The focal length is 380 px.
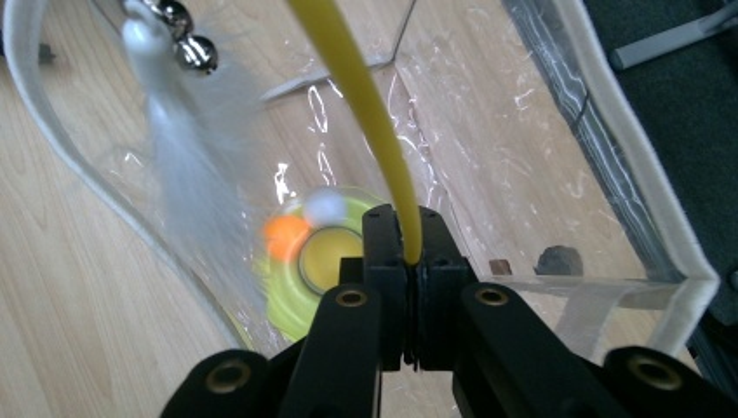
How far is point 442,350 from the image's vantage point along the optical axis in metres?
0.082

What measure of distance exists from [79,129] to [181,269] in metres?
0.147

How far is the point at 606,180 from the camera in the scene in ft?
3.761

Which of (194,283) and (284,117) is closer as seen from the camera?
(194,283)

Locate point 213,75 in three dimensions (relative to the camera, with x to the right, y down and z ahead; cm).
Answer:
(-14.1, -12.0, 34.2)

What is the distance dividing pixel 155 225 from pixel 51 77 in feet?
0.513

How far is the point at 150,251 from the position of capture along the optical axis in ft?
1.017

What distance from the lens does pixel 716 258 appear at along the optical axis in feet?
3.799

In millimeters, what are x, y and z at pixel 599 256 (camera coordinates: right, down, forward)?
(231, 48, 375)

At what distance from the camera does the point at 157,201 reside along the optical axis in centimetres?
31.7

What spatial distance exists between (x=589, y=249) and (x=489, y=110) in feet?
0.558

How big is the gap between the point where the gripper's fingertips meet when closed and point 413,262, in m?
0.027

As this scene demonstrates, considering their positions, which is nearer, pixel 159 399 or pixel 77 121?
pixel 159 399

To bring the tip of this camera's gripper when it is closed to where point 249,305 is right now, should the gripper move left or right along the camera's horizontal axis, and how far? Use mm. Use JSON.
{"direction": "left", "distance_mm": 108}

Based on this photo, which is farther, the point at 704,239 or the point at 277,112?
the point at 704,239

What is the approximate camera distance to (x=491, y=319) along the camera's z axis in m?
0.066

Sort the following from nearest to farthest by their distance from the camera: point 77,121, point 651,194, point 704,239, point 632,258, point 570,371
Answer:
point 570,371
point 651,194
point 77,121
point 632,258
point 704,239

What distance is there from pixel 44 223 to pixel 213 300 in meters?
0.146

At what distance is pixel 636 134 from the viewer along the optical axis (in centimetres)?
14.7

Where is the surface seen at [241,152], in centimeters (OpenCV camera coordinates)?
(-11.2, -5.0, 33.4)

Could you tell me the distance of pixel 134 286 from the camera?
11.98 inches

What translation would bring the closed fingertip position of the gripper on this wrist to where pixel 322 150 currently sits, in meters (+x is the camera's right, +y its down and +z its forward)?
(-0.050, -0.059, 0.233)

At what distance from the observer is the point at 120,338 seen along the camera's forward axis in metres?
0.297

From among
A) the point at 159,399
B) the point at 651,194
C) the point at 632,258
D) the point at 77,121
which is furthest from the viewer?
the point at 632,258

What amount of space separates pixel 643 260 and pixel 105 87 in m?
0.534

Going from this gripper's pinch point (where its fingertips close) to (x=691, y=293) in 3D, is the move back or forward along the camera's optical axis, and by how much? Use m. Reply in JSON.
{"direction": "forward", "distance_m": 0.028}

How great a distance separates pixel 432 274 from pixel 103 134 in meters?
0.345
